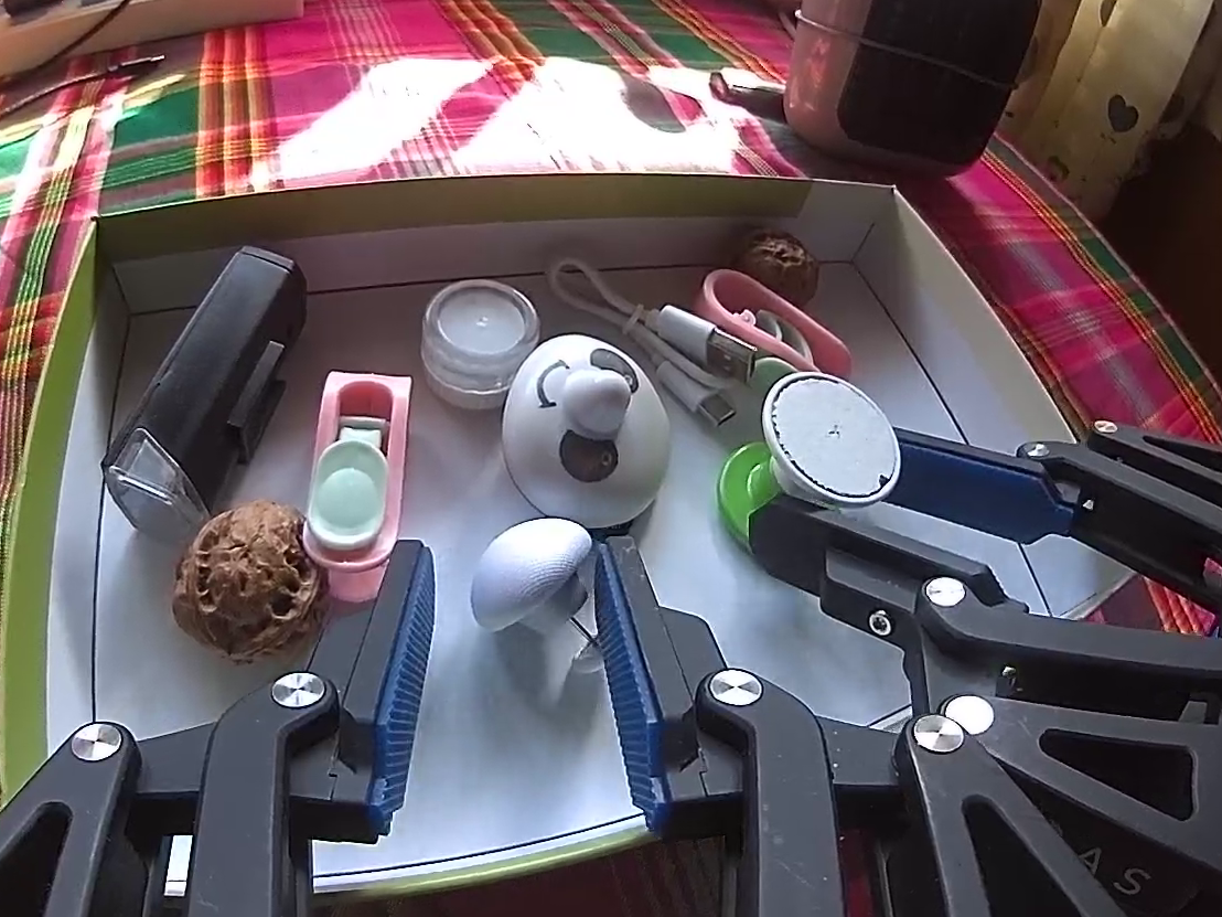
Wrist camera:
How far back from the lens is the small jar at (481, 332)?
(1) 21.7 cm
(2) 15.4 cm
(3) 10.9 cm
2
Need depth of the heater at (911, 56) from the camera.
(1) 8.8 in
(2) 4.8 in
1
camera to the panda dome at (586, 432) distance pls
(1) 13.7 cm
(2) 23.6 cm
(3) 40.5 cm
1
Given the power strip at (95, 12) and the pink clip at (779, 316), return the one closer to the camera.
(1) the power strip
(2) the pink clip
2
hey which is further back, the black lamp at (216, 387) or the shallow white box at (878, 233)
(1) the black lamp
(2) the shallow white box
2
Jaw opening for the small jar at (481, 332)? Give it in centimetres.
2.5 cm
